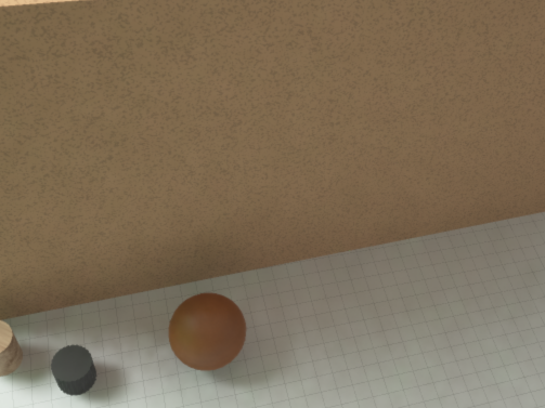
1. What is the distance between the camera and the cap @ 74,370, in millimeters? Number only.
385
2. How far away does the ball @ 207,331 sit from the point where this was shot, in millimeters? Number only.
380
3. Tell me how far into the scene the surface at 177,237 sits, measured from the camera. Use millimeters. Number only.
397
